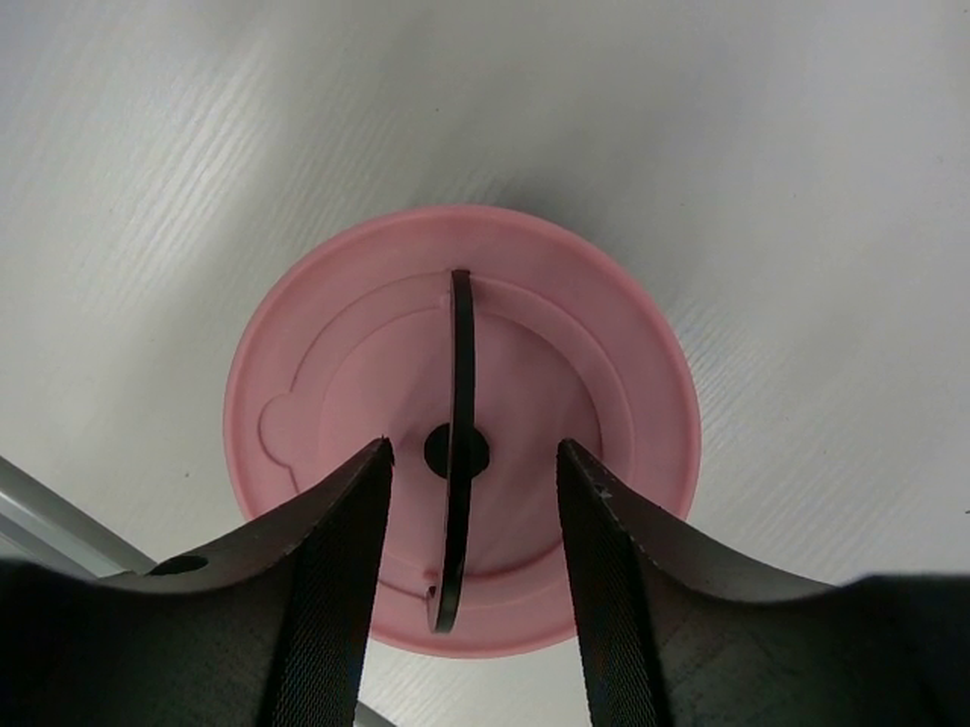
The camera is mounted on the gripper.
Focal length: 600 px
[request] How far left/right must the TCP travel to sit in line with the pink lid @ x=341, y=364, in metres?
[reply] 0.033 metres to the left
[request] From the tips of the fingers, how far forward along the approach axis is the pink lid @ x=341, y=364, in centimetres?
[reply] 2.0 centimetres
